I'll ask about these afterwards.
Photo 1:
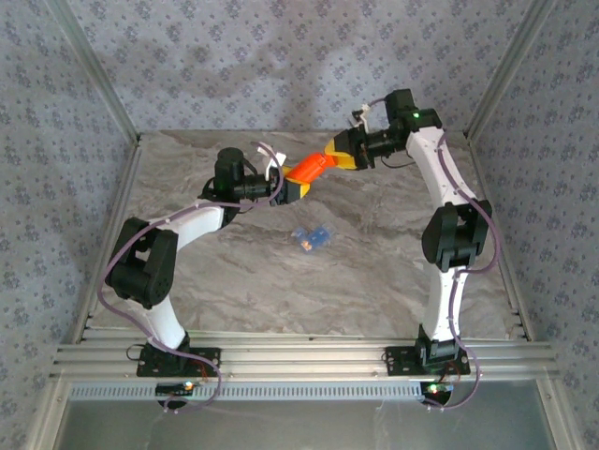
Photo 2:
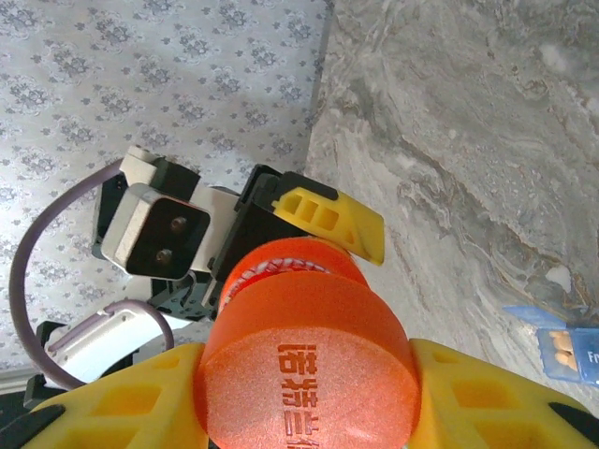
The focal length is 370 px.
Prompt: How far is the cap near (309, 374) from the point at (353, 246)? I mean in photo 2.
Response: 4.1 in.

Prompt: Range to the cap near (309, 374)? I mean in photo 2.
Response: 2.9 in.

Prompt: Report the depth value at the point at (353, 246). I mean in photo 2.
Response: 6.8 in.

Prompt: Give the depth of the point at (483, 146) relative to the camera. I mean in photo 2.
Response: 14.2 in.

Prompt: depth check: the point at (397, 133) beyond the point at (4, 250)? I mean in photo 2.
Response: No.

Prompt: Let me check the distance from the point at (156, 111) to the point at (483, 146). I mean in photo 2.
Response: 22.3 in.

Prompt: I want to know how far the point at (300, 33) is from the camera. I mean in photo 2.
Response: 27.8 in.

